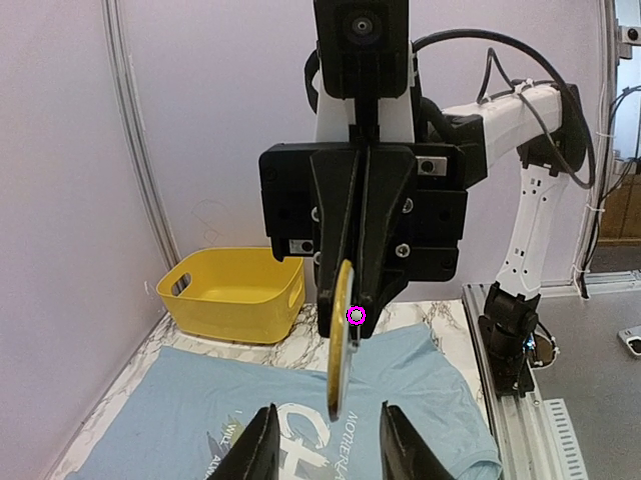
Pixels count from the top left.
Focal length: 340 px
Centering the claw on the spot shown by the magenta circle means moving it 7 millimetres to the right and 33 millimetres up.
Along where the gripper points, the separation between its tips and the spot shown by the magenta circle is 11 millimetres.
